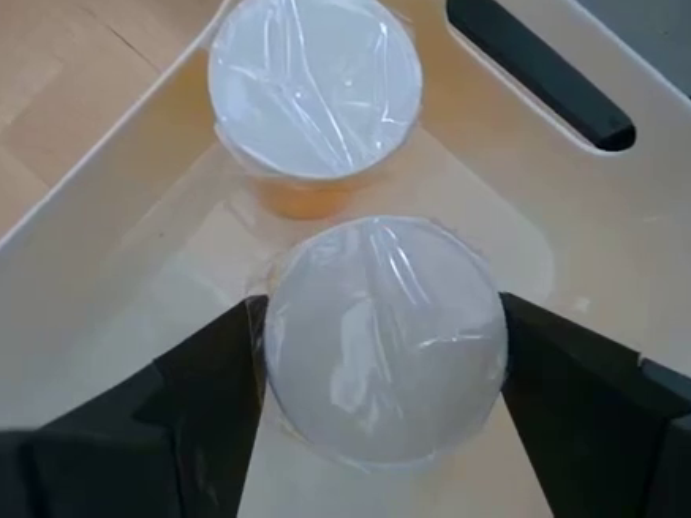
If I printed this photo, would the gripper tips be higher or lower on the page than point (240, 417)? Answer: higher
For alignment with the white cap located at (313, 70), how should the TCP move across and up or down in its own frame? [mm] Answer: 15 to the left / 50 up
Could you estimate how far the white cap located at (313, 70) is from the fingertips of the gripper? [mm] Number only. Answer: 54
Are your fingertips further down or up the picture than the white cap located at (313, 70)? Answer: down
